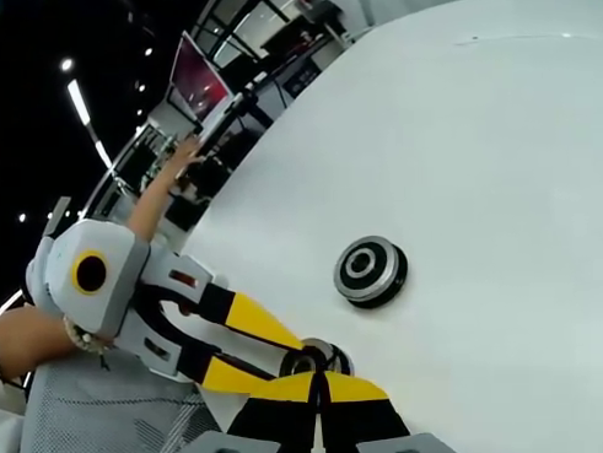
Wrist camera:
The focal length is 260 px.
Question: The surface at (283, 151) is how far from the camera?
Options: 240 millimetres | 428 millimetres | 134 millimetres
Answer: 428 millimetres

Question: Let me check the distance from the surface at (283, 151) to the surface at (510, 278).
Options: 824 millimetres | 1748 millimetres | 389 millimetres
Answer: 389 millimetres

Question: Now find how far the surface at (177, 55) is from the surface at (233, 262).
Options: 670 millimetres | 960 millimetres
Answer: 670 millimetres

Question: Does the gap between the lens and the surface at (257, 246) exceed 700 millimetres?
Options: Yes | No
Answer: No

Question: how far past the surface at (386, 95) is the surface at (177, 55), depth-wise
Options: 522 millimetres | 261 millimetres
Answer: 261 millimetres

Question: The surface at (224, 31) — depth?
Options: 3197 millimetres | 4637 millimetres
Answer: 3197 millimetres

